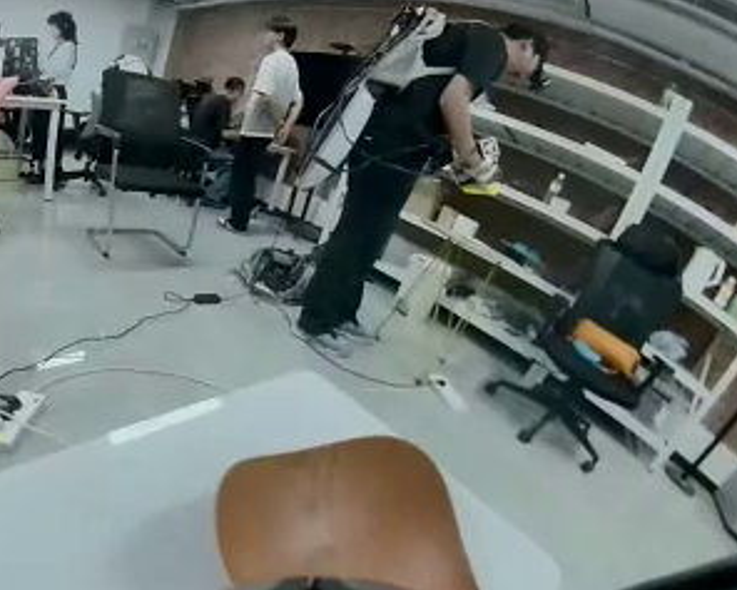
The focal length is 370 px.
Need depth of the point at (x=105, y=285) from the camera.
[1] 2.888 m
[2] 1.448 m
2
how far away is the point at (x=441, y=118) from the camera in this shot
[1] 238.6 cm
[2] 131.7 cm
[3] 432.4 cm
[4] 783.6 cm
2
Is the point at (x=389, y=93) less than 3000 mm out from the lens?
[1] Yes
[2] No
1
